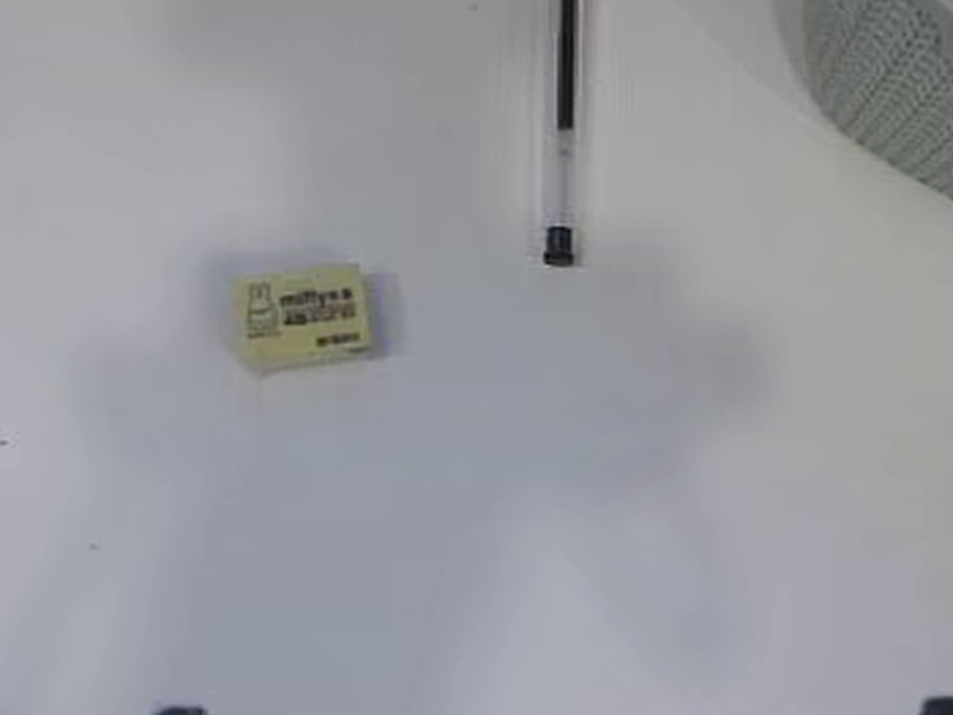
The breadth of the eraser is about 32 mm.
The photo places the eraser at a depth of 329 mm.
